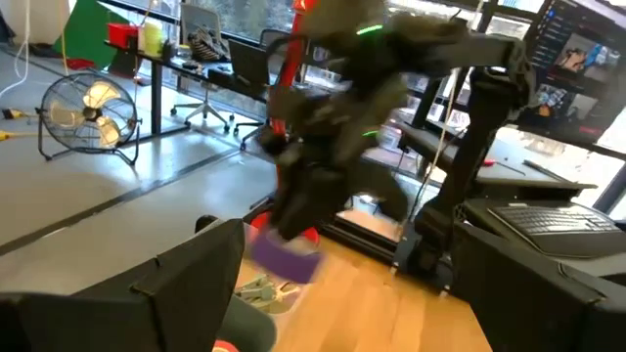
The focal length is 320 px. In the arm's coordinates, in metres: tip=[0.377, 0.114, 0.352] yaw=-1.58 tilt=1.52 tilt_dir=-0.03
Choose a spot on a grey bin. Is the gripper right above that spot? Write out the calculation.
Grey bin: pixel (248, 328)
Going straight down, the gripper lands: below the image
Gap right in the image ~ -0.023 m
Gap up in the image ~ 0.207 m
Image right, in the arm's axes = (cos(yaw), sin(yaw)) = (cos(-1.58), sin(-1.58)) = (-0.009, -1.000)
Image up, in the arm's axes = (-sin(yaw), cos(yaw)) = (1.000, -0.009)
Move = gap right * image right + gap up * image up = -0.023 * (-0.009, -1.000) + 0.207 * (1.000, -0.009) = (0.207, 0.021) m
Goal = tip + move = (0.377, 0.114) + (0.207, 0.021) = (0.584, 0.135) m
Length of the move = sqrt(0.207**2 + 0.021**2) = 0.208 m
Lined up (within 0.02 m)? 0.208 >= 0.02, so no
